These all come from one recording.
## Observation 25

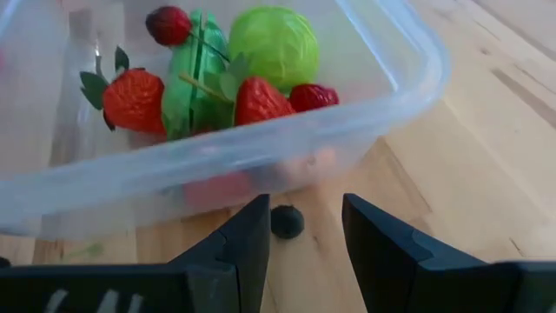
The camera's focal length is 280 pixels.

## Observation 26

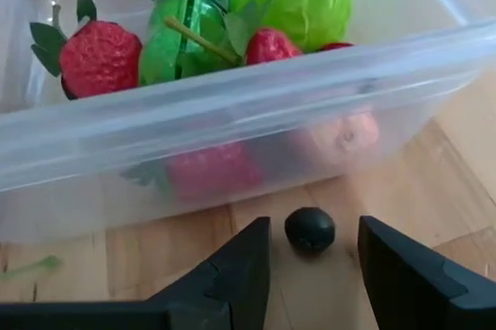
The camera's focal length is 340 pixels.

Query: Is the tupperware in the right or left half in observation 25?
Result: left
